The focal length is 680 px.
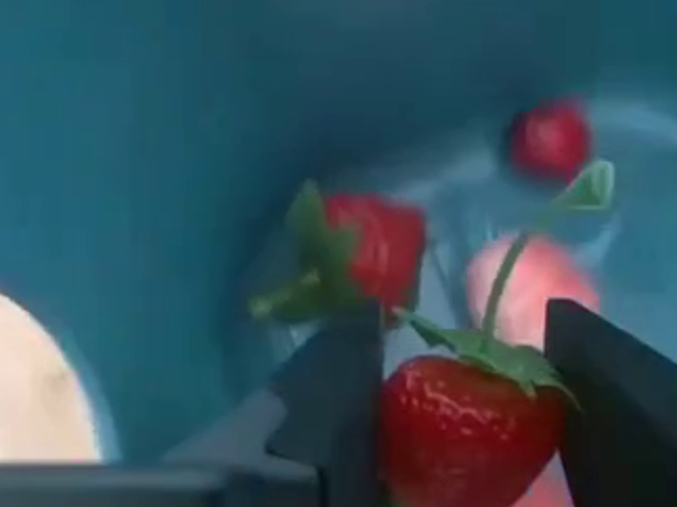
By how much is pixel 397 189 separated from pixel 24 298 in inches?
4.34

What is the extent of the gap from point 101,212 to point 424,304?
3.56 inches

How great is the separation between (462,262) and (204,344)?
2.85 inches

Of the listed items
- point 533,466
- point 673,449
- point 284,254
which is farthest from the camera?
point 284,254

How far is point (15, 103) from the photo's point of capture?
0.339 feet

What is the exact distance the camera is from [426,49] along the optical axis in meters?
0.155

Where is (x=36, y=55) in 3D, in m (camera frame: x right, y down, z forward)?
(-0.045, -0.030, 0.104)

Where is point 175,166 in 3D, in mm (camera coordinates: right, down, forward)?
(-32, -17, 138)

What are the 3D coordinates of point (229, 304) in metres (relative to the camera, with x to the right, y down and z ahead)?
(-0.026, 0.012, 0.171)

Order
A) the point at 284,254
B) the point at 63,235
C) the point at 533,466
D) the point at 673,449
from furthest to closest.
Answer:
the point at 284,254 → the point at 63,235 → the point at 533,466 → the point at 673,449

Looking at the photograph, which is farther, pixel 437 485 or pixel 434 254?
pixel 434 254

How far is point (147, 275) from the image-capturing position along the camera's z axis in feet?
0.446

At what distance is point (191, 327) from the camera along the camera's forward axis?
0.499 ft

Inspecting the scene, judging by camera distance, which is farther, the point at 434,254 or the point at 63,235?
the point at 434,254

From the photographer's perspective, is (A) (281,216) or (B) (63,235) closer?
(B) (63,235)

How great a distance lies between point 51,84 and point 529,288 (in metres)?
0.106

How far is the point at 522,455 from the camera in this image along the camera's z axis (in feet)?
0.296

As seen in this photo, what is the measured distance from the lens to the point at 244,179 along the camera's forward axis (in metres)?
0.160

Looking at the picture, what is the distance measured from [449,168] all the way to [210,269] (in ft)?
0.244

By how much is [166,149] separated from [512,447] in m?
0.085

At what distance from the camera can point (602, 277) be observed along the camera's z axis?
18.1cm

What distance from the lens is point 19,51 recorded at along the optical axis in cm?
10.2

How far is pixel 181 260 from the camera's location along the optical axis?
14.8 centimetres
